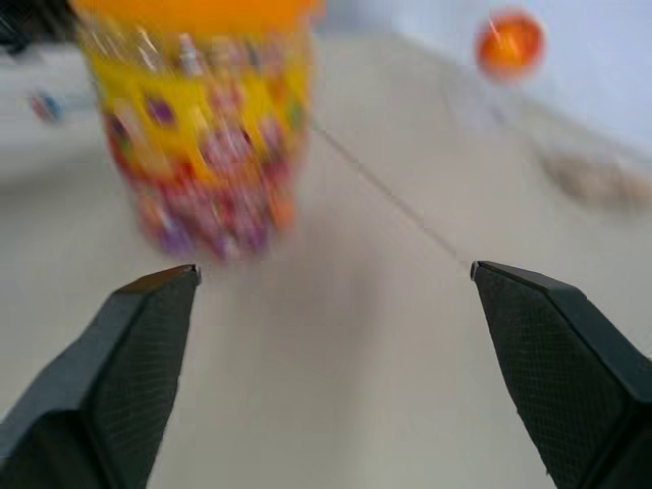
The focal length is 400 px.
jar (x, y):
203,133
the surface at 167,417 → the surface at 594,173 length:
503 mm.
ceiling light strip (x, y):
Not in this picture.
